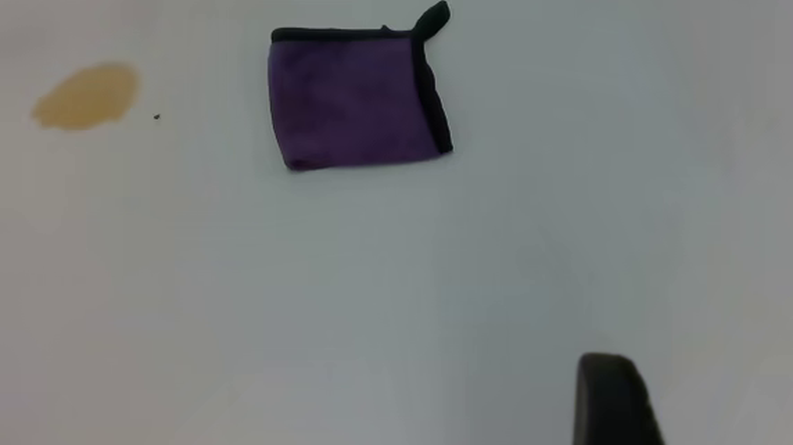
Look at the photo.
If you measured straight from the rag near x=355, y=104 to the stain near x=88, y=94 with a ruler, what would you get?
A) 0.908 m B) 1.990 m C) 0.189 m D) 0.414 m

C

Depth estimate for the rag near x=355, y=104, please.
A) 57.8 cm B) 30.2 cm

A

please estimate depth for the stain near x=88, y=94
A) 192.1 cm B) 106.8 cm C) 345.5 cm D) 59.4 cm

D

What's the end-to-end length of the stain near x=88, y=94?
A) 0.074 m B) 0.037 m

A

